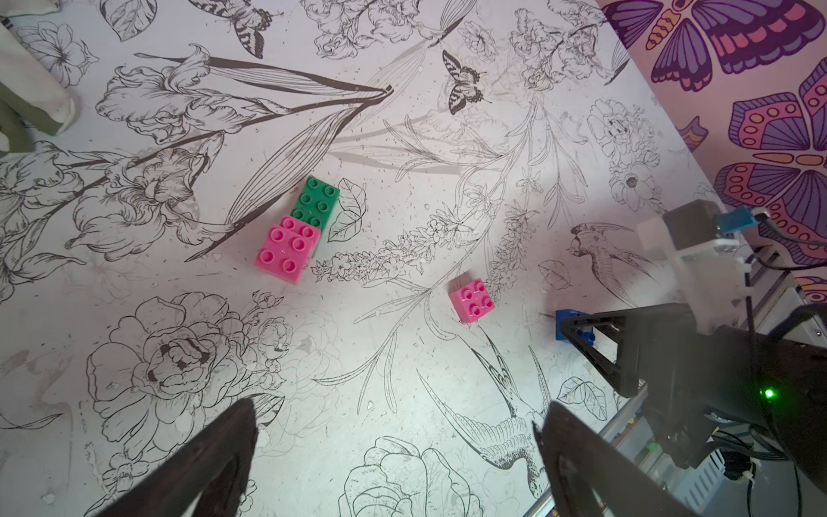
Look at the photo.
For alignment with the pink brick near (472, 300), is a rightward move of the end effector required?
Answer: yes
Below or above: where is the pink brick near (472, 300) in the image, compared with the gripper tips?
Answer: above
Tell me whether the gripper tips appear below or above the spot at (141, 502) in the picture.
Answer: above
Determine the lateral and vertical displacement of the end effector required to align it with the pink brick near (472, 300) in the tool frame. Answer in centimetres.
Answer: right by 7.0 cm; down by 7.9 cm
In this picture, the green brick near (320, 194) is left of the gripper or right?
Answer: left
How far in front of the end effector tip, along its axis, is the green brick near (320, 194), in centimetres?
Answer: approx. 19.8 cm
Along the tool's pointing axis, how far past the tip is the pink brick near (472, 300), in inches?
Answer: approx. 6.7 in
